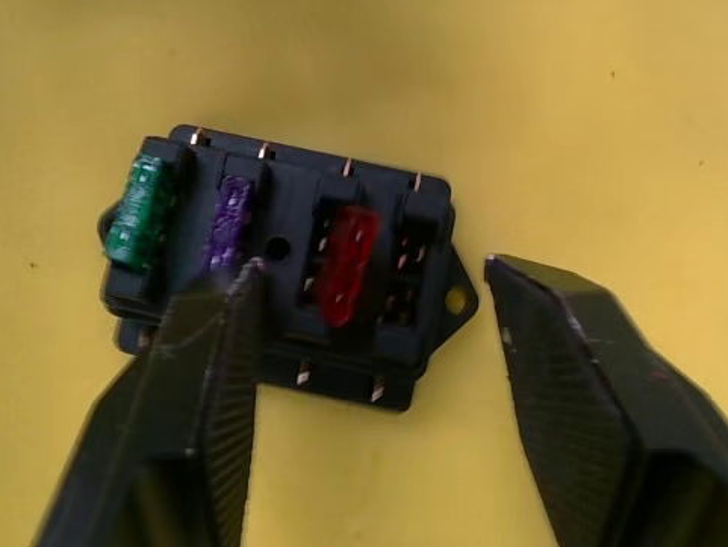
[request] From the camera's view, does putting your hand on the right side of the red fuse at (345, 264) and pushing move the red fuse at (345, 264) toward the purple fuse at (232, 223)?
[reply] yes
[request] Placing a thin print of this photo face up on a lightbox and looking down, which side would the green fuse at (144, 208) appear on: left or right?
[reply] left
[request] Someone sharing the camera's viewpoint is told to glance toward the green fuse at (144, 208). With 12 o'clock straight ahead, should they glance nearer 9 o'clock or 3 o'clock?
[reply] 9 o'clock
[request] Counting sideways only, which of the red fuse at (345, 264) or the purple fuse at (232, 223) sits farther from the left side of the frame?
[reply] the red fuse
